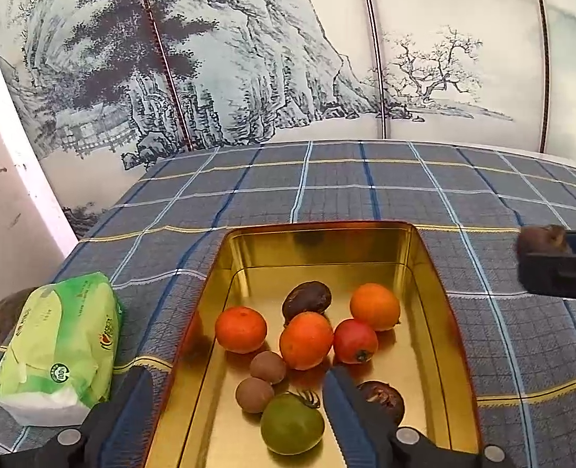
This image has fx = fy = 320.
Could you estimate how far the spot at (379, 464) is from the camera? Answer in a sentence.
The spot at (379, 464) sits about 6.1 cm away.
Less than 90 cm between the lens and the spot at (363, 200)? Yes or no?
yes
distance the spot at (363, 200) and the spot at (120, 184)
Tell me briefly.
About 71.7 cm.
